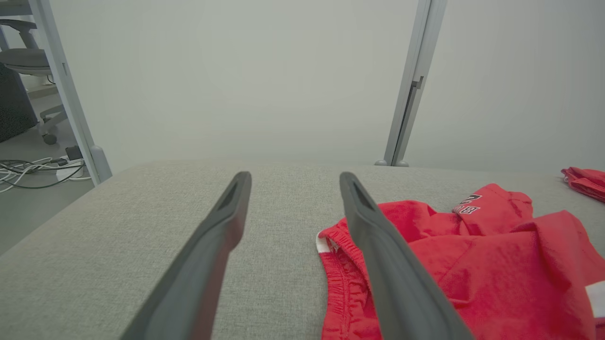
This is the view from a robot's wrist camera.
**Question:** Tell me how far into the scene the metal frame leg seen at column 66, row 95 sits, measured from the camera. Answer in inches.
**Answer:** The z-distance from the camera to the metal frame leg seen at column 66, row 95 is 27.8 in.

**Question:** Is it the surface at column 555, row 116 or the garment seen at column 472, row 255 that's closer to the camera?
**Answer:** Of the surface at column 555, row 116 and the garment seen at column 472, row 255, the shallower in depth is the garment seen at column 472, row 255.

**Question:** What distance is the surface at column 447, row 92 from the camera at in inches?
**Answer:** The camera depth at the surface at column 447, row 92 is 25.7 in.

**Question:** How far from the camera would you say the surface at column 91, row 13 is in inches?
**Answer:** From the look of it, the surface at column 91, row 13 is 23.0 in from the camera.

**Question:** Tell me the distance from the camera to the surface at column 153, row 91. Answer in inches.
**Answer:** The z-distance from the camera to the surface at column 153, row 91 is 26.7 in.

